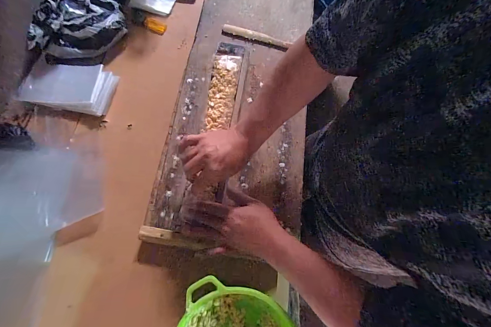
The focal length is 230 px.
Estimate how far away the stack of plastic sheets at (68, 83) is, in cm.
59.2
